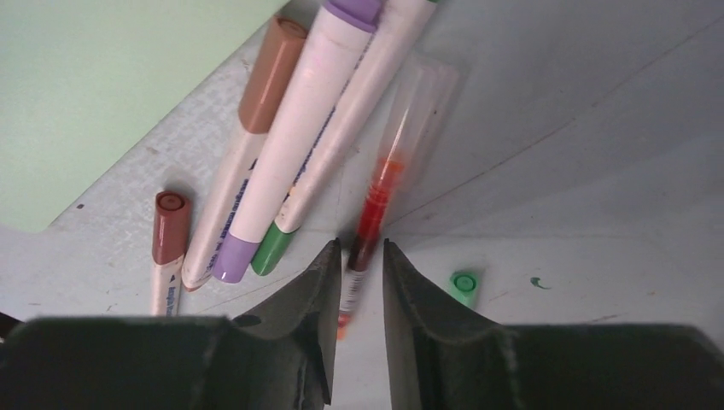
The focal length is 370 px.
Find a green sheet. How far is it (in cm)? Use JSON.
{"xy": [107, 59], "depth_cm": 10.3}
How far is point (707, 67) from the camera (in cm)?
9.8
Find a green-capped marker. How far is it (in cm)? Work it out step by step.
Location: (464, 279)
Edges: (449, 286), (477, 291)
Apparent size = sqrt((477 - 449)^2 + (291 - 286)^2) = 28 px
True size ≈ 1.2 cm
Depth = focal length * true size / apparent size = 370 * 1.2 / 28 = 15.9 cm
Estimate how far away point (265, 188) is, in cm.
11.7
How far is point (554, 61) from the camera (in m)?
0.10
